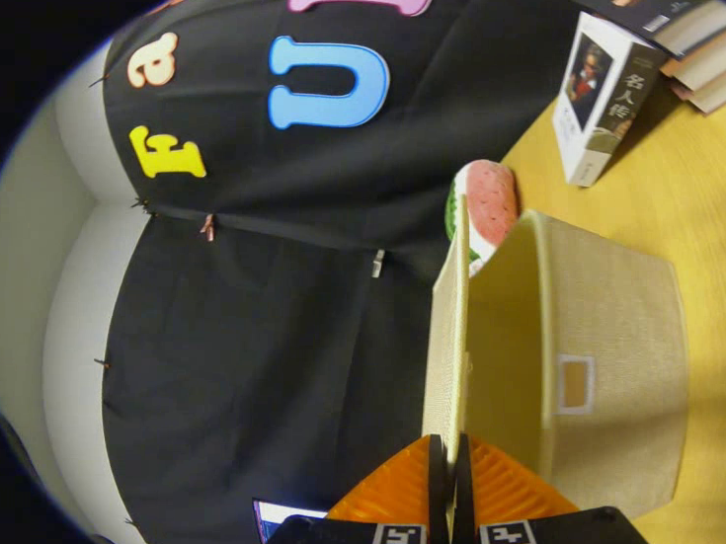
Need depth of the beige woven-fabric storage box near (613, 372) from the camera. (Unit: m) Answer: 0.144
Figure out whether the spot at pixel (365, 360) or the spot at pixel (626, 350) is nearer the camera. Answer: spot at pixel (626, 350)
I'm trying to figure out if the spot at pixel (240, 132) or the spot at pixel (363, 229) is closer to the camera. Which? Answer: spot at pixel (240, 132)
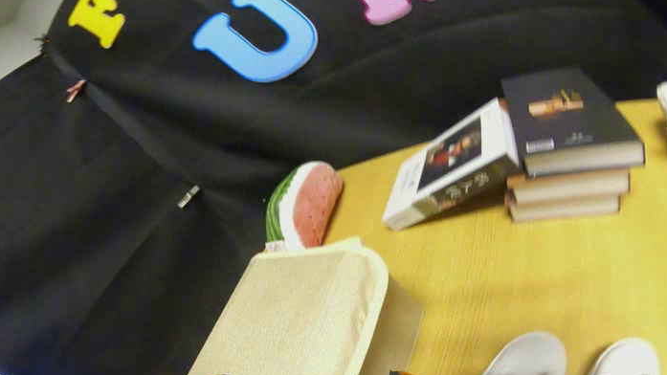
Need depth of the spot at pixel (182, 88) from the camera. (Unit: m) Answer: 0.871
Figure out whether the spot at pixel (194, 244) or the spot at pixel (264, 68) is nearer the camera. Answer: spot at pixel (264, 68)
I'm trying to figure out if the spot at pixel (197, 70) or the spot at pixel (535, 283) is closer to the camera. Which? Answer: spot at pixel (535, 283)
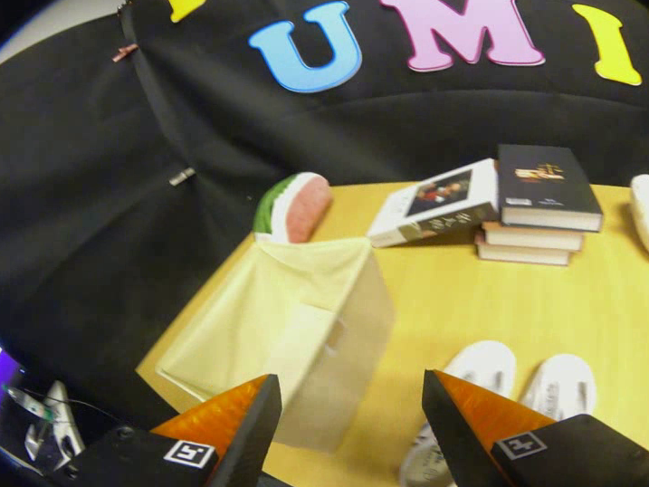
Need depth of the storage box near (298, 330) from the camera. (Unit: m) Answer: 0.477
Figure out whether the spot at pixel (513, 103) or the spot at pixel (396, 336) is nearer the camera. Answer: spot at pixel (396, 336)
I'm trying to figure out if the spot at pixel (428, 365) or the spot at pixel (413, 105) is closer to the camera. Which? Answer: spot at pixel (428, 365)
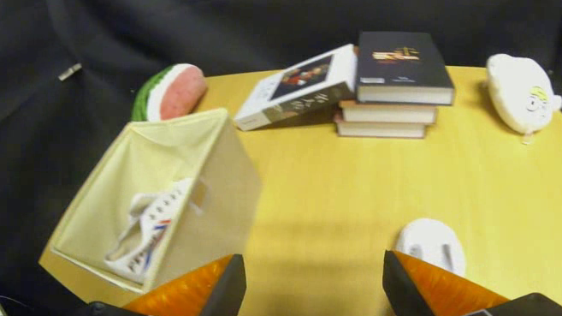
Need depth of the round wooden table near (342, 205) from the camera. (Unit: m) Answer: 0.407
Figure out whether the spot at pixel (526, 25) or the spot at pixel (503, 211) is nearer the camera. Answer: spot at pixel (503, 211)
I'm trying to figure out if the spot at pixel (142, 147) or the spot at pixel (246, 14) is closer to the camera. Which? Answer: spot at pixel (142, 147)
